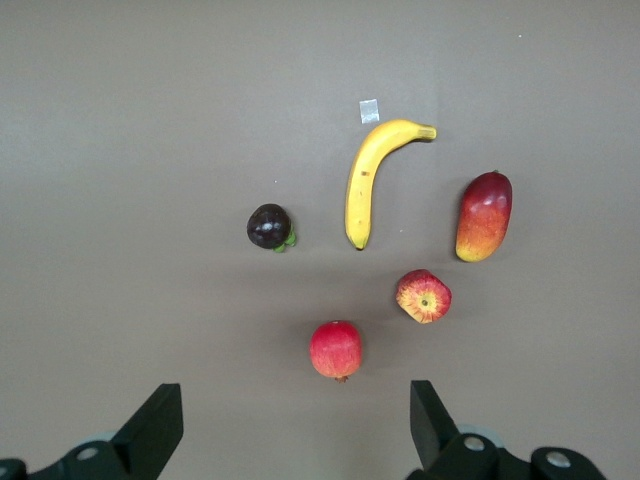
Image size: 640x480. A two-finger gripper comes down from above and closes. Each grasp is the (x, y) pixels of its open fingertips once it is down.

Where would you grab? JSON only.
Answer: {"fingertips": [[452, 216], [512, 219]]}

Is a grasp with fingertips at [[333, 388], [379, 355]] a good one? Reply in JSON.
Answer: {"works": false, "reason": "slips"}

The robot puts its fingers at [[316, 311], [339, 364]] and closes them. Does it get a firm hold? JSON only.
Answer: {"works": false, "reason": "finger_hits_object"}

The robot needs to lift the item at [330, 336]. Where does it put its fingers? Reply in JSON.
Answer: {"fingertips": [[304, 344], [367, 352]]}

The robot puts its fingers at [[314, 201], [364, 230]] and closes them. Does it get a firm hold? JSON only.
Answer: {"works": false, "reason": "finger_hits_object"}

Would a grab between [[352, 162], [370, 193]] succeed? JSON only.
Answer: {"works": false, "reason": "too_narrow"}

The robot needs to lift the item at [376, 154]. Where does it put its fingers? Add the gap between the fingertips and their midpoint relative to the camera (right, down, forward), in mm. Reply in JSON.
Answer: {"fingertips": [[345, 162], [381, 184]], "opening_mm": 58, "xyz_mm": [55, -97, 531]}

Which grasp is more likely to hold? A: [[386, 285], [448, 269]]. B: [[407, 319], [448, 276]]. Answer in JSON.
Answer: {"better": "B", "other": "slips"}

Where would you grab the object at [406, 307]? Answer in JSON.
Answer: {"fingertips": [[393, 308], [451, 278]]}

